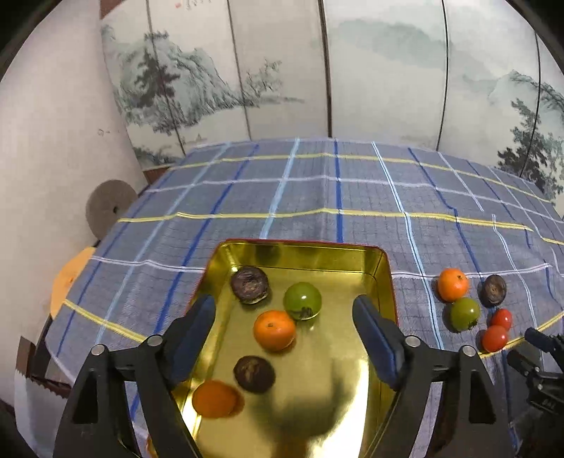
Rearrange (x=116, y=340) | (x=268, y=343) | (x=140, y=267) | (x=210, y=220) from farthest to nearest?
1. (x=210, y=220)
2. (x=140, y=267)
3. (x=116, y=340)
4. (x=268, y=343)

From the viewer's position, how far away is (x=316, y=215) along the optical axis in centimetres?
31.2

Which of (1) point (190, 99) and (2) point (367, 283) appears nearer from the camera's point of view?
(2) point (367, 283)

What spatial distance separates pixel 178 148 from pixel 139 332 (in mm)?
1369

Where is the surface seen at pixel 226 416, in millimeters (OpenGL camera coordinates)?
(-50, -160, -141)

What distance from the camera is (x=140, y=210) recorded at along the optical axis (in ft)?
1.297

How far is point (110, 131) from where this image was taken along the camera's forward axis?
1080 mm

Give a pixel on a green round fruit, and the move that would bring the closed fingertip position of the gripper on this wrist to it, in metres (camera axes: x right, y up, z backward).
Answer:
[302,300], offset (0.018, -0.021, -0.058)

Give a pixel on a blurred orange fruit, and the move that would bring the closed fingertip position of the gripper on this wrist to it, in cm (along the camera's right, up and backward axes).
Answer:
(215, 399), offset (-5.3, -9.3, 0.0)

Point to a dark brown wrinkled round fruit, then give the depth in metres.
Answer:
(249, 284), 0.214 metres

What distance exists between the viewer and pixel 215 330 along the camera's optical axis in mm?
204

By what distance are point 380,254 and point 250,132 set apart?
111.7 cm

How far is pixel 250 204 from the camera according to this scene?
0.353 metres

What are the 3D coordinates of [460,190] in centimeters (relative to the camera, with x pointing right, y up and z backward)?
(37.6, 10.1, -33.5)

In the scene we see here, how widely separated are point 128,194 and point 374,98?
5.394ft

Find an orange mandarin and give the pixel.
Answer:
(274,330)

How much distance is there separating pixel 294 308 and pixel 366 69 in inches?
33.64

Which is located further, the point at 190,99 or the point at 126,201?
the point at 126,201

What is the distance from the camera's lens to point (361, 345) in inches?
7.09

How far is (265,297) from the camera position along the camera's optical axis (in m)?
0.222

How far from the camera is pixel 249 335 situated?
0.199 meters
